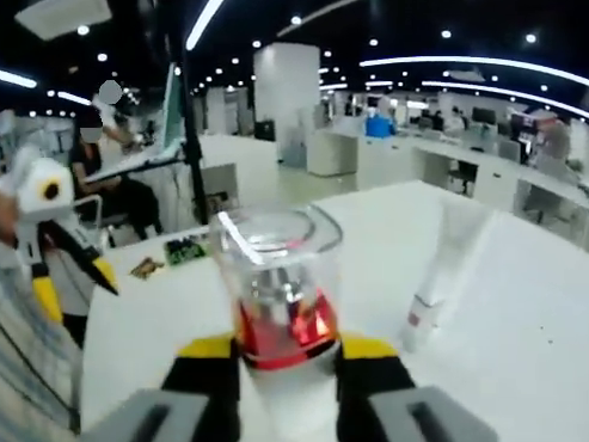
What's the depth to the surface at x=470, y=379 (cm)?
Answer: 20
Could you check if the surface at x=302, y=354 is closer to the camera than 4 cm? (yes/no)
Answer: No.
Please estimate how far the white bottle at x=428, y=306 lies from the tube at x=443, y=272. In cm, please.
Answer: 4
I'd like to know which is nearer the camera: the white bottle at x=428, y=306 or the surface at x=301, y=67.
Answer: white bottle at x=428, y=306
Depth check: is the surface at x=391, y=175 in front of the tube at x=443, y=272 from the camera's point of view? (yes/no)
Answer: No.
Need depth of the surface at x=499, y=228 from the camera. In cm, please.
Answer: 55
